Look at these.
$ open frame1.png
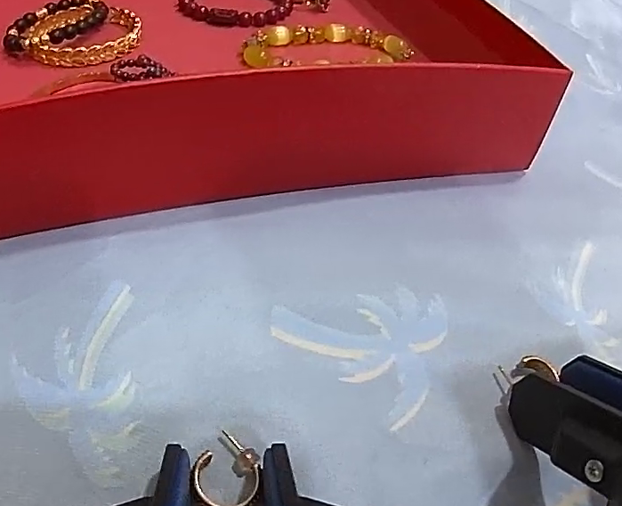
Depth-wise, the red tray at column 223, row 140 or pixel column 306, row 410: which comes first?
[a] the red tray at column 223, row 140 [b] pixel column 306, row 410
b
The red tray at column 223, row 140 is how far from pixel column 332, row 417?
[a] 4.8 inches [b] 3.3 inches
b
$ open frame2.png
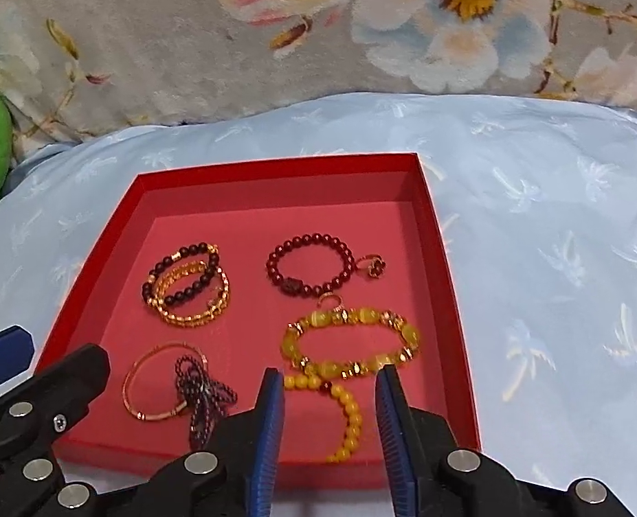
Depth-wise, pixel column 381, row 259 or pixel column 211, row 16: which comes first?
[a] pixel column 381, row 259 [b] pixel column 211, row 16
a
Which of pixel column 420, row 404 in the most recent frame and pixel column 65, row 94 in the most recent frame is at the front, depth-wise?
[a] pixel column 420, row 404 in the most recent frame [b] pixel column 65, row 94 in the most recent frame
a
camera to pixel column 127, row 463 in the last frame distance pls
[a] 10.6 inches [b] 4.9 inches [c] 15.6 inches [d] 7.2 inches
d
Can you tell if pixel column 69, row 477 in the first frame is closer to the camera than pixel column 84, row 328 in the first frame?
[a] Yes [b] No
a
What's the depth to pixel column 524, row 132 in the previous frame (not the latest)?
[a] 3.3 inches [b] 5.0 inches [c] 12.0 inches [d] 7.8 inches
d
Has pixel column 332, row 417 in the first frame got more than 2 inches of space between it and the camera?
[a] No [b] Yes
b
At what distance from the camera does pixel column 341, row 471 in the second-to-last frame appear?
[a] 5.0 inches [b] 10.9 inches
a
